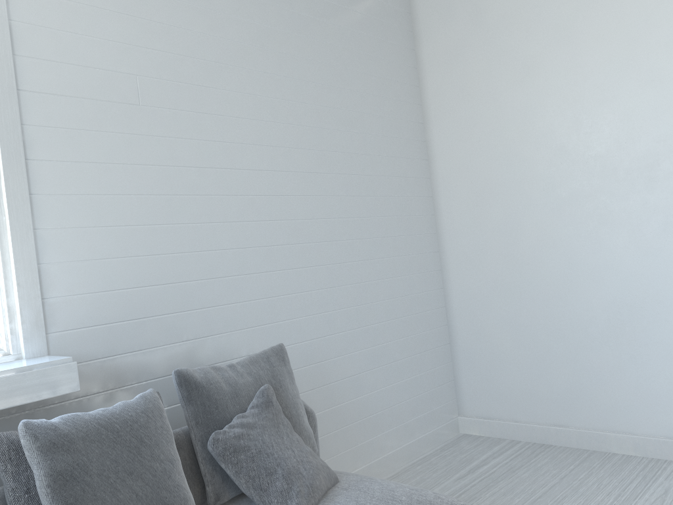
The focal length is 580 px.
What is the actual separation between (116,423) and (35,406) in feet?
1.89

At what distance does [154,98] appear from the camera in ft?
9.59

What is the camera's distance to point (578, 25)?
150 inches

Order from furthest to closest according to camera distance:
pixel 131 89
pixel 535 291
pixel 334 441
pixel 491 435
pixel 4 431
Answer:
pixel 491 435
pixel 535 291
pixel 334 441
pixel 131 89
pixel 4 431

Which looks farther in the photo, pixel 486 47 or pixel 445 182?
pixel 445 182

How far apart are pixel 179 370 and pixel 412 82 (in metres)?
3.12

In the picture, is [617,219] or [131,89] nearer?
[131,89]

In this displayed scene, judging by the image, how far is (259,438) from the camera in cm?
237

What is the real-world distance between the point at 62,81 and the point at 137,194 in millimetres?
587

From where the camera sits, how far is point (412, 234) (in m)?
4.43

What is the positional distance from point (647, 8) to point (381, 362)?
2777 millimetres

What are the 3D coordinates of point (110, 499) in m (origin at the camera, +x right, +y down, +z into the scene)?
(-0.74, 0.78, 1.92)

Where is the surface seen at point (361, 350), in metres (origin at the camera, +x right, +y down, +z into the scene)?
(0.16, 0.59, 3.90)

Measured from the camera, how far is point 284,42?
3621 mm

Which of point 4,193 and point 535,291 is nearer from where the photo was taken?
point 4,193

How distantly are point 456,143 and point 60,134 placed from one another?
2.90 meters

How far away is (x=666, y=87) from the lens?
3500 mm

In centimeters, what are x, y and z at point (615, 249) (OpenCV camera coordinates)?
(180, -9, 377)

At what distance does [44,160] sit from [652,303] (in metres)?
3.50

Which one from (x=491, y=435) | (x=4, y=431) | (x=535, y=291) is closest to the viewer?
(x=4, y=431)

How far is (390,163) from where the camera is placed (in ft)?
14.2

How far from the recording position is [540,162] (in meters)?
4.06

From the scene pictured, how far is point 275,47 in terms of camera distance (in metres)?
3.56
